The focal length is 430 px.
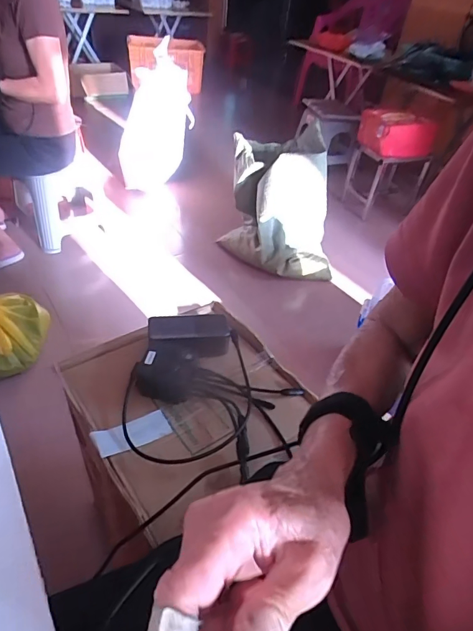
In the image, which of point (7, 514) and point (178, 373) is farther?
point (178, 373)

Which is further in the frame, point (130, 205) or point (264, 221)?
point (130, 205)

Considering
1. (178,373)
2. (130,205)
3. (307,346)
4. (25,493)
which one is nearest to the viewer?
(178,373)

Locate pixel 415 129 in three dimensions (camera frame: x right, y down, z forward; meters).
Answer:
(0.822, -0.857, 1.955)

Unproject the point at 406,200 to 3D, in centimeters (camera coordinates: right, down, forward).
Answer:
(89.2, -60.5, 222.9)

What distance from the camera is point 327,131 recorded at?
243.5 cm

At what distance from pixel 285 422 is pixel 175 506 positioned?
0.198 metres

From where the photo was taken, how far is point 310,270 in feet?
5.498

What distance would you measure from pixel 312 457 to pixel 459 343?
11.2 cm

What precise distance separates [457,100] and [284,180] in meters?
1.267

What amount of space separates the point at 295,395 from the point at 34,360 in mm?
880

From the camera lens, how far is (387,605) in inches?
11.49

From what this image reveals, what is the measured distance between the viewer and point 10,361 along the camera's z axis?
3.813 ft

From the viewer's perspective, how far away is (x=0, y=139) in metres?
1.435

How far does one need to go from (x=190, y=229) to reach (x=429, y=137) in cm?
123.5

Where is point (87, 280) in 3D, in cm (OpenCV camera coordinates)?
(-61.2, -14.4, 174.6)

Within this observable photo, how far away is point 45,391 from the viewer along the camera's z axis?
3.712 feet

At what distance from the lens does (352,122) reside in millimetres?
2482

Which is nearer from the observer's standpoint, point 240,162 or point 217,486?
point 217,486

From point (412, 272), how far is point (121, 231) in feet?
5.946

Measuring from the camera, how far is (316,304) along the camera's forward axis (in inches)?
65.66

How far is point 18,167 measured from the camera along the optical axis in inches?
61.37

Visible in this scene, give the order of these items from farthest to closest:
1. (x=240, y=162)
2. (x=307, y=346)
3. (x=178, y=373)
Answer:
(x=240, y=162) > (x=307, y=346) > (x=178, y=373)
